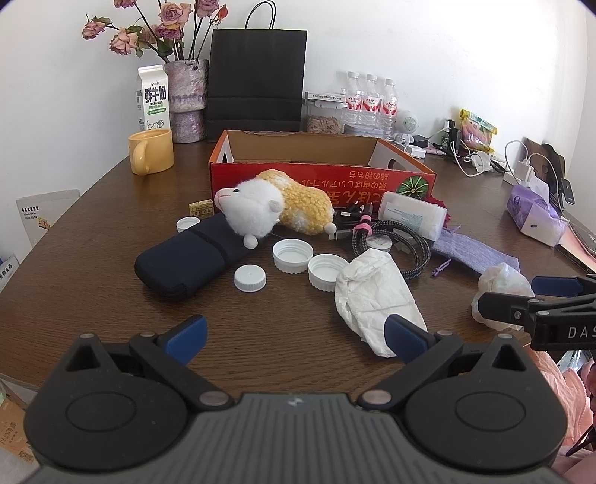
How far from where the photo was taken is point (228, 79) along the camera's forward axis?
0.621 m

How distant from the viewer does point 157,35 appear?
1.496 feet

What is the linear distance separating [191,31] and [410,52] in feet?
2.269

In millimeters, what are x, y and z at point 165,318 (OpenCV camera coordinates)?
(-112, 60, 214)

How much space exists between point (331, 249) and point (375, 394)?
261mm

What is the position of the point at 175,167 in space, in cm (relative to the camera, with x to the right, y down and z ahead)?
(-25.3, -16.9, 52.7)

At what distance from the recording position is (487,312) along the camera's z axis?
19.5 centimetres

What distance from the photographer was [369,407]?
0.185 ft

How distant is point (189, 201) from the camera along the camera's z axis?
0.395 m

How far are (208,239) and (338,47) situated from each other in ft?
2.517

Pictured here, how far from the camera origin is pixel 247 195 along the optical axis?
25.3 centimetres

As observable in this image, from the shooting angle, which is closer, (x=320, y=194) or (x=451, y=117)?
(x=320, y=194)

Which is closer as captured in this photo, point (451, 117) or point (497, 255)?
point (497, 255)

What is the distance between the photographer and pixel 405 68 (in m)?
0.732

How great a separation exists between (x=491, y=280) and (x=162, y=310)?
30.2cm

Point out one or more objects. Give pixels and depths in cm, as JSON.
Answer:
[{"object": "plush sheep", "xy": [276, 212], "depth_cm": 26.1}, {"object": "red box", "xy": [320, 175], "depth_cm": 35.4}, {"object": "crumpled white cloth", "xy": [376, 294], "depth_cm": 23.2}, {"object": "navy pouch", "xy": [186, 257], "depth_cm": 24.3}, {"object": "desk", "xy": [93, 261], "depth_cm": 26.4}]

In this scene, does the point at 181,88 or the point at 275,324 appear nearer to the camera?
the point at 275,324

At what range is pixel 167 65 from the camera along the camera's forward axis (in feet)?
1.830
